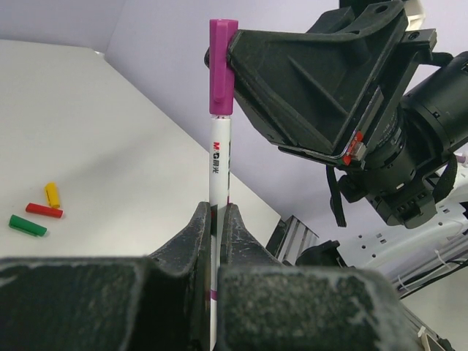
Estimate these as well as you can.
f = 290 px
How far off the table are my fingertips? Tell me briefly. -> I'd estimate 10.7 in.
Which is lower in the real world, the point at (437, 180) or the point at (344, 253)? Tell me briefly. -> It's the point at (344, 253).
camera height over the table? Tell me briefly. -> It's 13.9 in up.
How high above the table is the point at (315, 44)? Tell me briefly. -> Its height is 14.0 in.
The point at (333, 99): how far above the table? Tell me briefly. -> It's 13.4 in up.
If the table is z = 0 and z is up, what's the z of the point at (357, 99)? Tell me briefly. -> It's 13.6 in up.
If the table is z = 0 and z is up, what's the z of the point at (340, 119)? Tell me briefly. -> Its height is 13.1 in.
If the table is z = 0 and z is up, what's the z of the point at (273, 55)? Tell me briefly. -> It's 13.4 in up.
